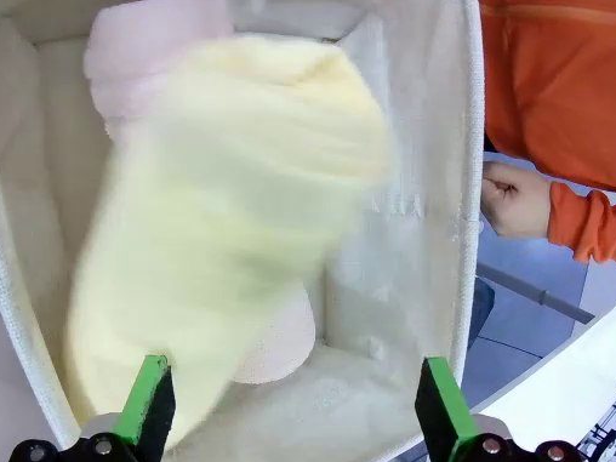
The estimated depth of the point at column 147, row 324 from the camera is 148 millimeters.
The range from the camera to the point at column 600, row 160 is 380 millimeters.
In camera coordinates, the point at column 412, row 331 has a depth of 278 millimeters.
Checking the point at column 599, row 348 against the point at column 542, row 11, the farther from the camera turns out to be the point at column 599, row 348.
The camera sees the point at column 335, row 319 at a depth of 339 millimeters.
